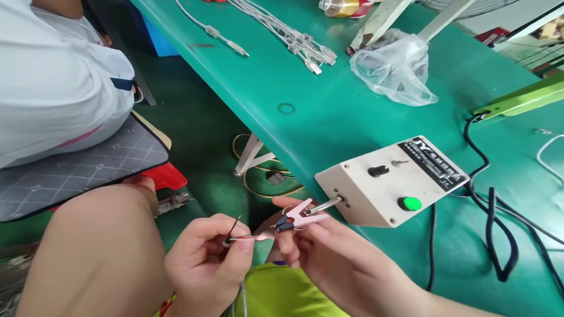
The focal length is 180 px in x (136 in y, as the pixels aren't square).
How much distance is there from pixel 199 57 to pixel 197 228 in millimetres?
358

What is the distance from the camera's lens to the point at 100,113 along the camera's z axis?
33.6 cm

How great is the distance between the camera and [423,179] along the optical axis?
223mm

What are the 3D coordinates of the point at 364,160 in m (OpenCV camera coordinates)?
(0.090, 0.003, 0.210)

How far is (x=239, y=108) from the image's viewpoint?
27.3 cm

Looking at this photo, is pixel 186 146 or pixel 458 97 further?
pixel 186 146

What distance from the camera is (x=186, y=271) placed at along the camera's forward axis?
0.487 ft

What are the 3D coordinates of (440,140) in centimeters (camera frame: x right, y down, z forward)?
(32.2, -4.8, 40.0)

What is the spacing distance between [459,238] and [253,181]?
3.028ft

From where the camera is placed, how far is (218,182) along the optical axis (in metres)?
0.978

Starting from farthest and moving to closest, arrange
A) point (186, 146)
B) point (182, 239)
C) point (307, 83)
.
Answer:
point (186, 146), point (307, 83), point (182, 239)

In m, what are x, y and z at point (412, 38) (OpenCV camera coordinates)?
(0.271, -0.333, 0.403)

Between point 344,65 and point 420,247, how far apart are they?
18.58 inches

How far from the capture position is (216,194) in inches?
37.37

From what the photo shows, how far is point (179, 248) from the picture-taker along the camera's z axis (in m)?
0.147

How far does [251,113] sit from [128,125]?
0.431 metres

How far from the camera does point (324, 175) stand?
0.227m

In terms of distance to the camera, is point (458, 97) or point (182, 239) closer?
point (182, 239)

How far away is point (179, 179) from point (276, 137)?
0.818m

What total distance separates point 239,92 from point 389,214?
293mm

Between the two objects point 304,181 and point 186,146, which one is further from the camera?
point 186,146

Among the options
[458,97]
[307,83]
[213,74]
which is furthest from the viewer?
[458,97]

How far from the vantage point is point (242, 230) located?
0.519 ft
